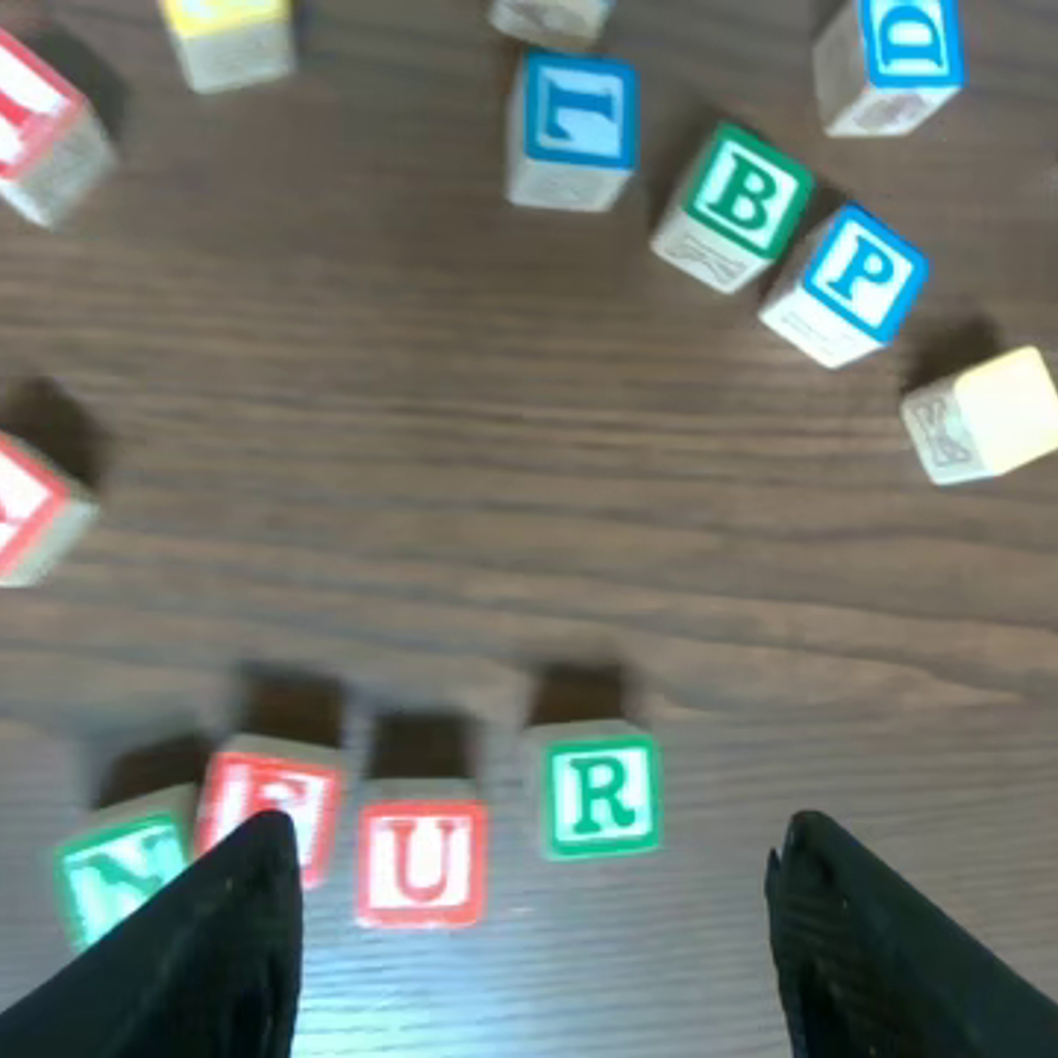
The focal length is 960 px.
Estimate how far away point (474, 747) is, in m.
0.269
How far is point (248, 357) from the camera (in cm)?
26.4
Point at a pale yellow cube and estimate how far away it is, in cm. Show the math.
Position in the image: (983, 421)
Endpoints: (967, 372), (1007, 470)
Span in pixels = sqrt((1007 - 967)**2 + (470 - 372)**2) = 106 px
Actual span ~ 3.0 cm
Distance = focal length * actual span / span in pixels = 960 * 3.0 / 106 = 27.2 cm
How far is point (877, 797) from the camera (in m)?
0.289
